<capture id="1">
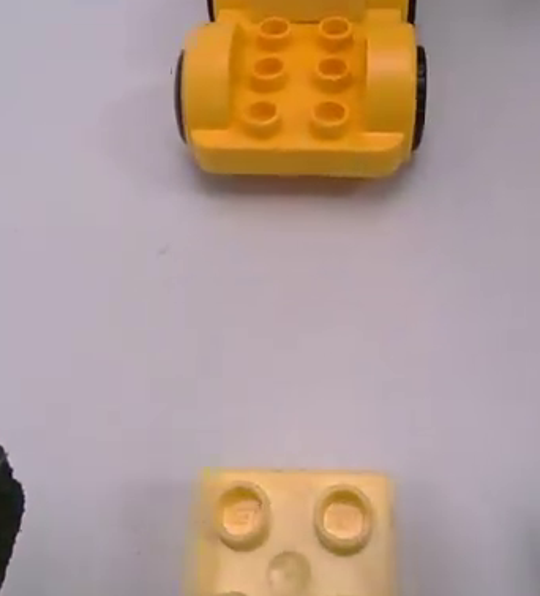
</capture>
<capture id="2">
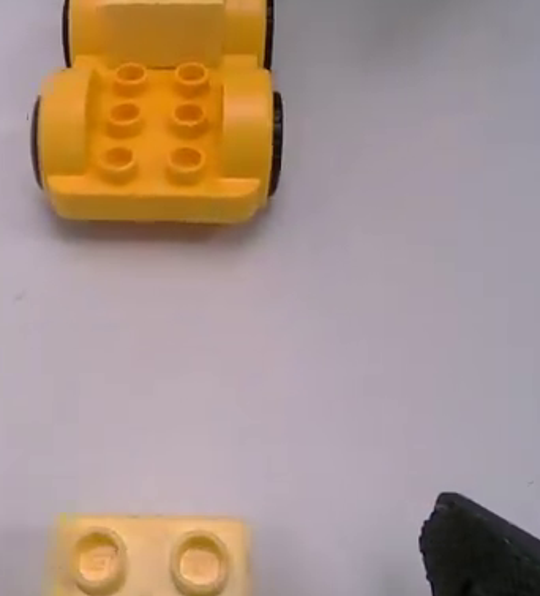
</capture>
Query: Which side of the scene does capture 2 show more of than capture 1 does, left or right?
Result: right
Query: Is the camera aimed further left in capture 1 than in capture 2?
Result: yes
